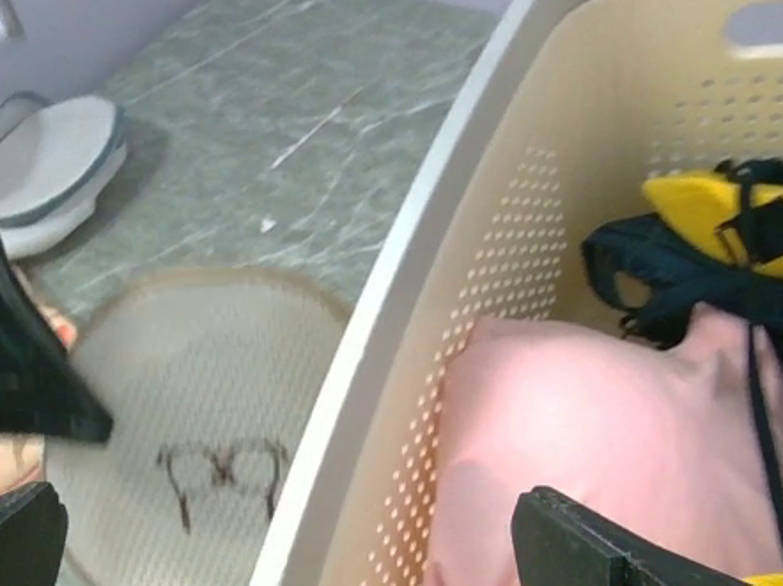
As seen in the photo, from the gripper the basket at pixel x=619, y=94 is off to the right.
The vertical direction in the picture that takes the basket at pixel x=619, y=94 to the pink garment at pixel x=592, y=416 is down.
In the image, the sideways direction away from the pink garment at pixel x=592, y=416 for the gripper is left.
